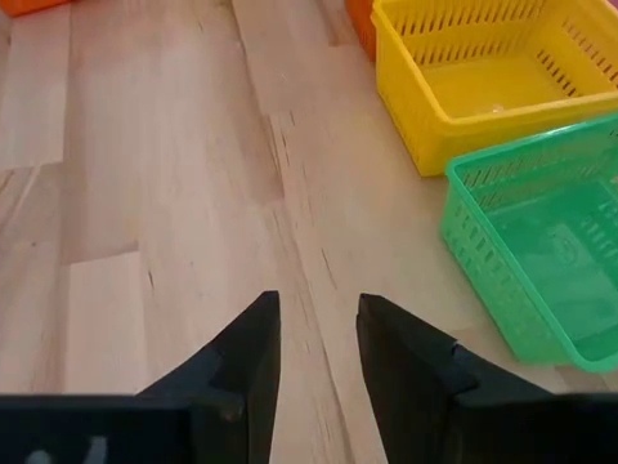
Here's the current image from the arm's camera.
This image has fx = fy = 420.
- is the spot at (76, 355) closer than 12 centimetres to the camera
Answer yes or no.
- no
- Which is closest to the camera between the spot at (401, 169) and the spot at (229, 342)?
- the spot at (229, 342)
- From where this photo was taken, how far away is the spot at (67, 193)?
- about 25.8 centimetres
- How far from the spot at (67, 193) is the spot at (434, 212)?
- about 23.5 centimetres
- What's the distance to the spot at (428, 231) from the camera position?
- about 26.6 centimetres
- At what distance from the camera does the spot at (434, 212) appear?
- about 27.4 centimetres
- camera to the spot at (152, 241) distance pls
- about 24.6 centimetres
